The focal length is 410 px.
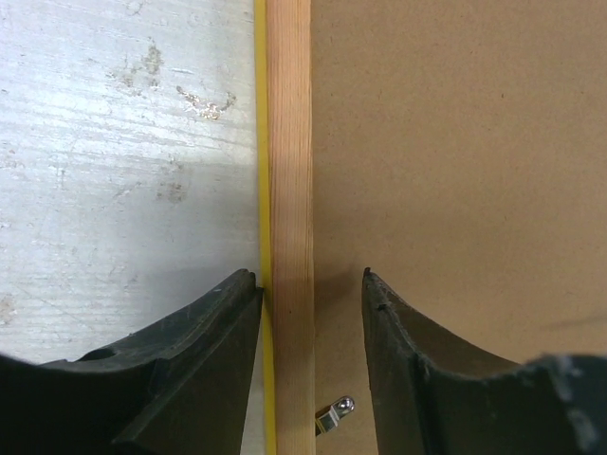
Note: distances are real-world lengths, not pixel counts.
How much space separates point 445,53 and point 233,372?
0.452 ft

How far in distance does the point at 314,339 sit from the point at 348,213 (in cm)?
4.9

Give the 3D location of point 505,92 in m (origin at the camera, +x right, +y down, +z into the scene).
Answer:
(0.084, -0.056, 0.166)

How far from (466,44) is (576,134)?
0.224 ft

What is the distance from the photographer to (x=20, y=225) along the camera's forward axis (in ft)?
0.438

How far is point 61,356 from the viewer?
143 mm

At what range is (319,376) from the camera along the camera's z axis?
15.6cm

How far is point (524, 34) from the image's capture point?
16.5 centimetres

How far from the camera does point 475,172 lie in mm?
166

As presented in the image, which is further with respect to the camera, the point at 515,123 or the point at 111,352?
the point at 515,123

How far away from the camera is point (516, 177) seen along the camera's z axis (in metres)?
0.172

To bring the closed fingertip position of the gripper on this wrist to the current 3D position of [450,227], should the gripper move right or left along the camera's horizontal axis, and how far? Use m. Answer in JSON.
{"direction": "right", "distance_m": 0.059}

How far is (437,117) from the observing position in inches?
6.27

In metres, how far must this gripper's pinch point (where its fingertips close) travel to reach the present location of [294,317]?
0.014

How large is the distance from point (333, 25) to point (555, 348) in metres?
0.175

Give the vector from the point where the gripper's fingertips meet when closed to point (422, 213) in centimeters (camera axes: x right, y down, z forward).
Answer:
(4.6, -2.4, 1.2)

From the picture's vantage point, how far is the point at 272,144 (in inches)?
5.55

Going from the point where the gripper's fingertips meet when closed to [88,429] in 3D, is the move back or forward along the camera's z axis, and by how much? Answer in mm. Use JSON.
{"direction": "back", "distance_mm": 101}

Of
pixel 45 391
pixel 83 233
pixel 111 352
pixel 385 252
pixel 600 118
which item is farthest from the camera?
pixel 600 118

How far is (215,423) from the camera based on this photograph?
87 mm

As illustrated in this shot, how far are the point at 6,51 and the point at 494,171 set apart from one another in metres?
0.177

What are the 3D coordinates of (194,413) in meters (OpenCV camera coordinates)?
(-0.020, 0.034, 0.074)

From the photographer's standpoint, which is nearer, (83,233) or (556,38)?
(83,233)

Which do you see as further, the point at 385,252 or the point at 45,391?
the point at 385,252

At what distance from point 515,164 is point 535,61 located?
44mm

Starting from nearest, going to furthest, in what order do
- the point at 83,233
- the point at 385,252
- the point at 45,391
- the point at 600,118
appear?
the point at 45,391 → the point at 83,233 → the point at 385,252 → the point at 600,118

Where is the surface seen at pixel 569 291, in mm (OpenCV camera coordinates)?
(126, 30, 187)
